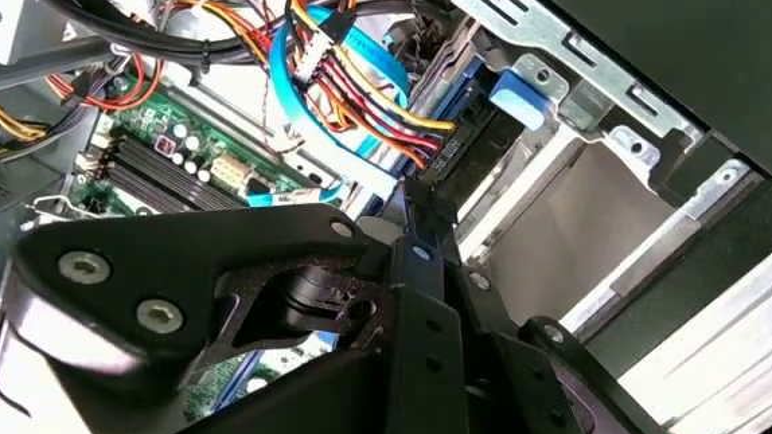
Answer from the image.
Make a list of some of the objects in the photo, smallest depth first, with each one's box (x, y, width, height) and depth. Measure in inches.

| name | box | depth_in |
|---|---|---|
| blue plastic latch | [490, 71, 60, 59] | 5.9 |
| green circuit board | [112, 90, 191, 102] | 12.5 |
| black memory slot | [110, 136, 135, 75] | 12.8 |
| green circuit board | [69, 181, 68, 35] | 13.6 |
| green circuit board | [184, 355, 62, 67] | 16.7 |

